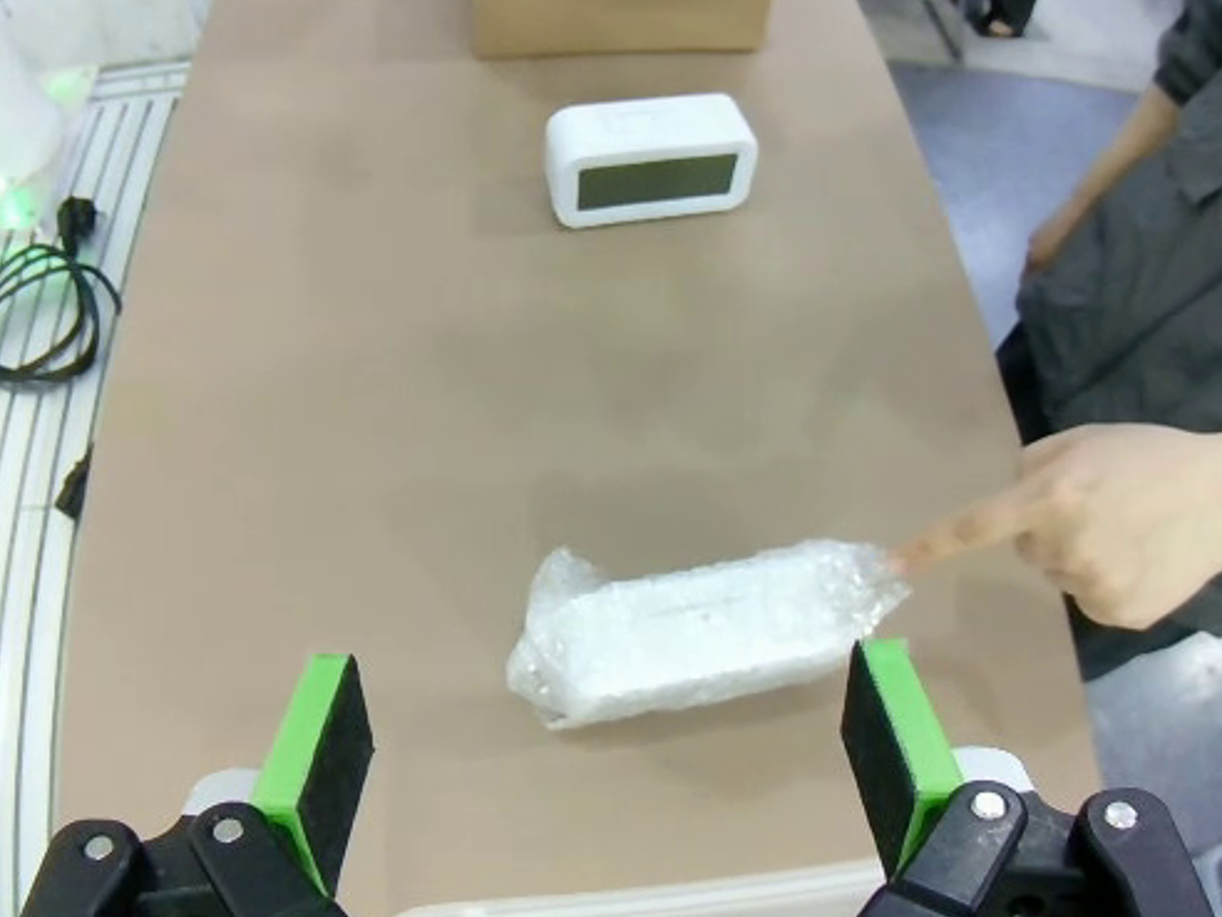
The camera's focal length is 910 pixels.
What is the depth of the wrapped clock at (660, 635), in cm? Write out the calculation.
Real span: about 17.0 cm
Edge pixels: (518, 641), (875, 627)
Span in the image = sqrt((875 - 518)^2 + (641 - 627)^2) = 357 px
Depth = focal length * real span / span in the image = 910 * 17.0 / 357 = 43.3 cm
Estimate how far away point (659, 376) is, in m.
0.560
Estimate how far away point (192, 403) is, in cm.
53.2
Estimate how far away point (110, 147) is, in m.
0.817
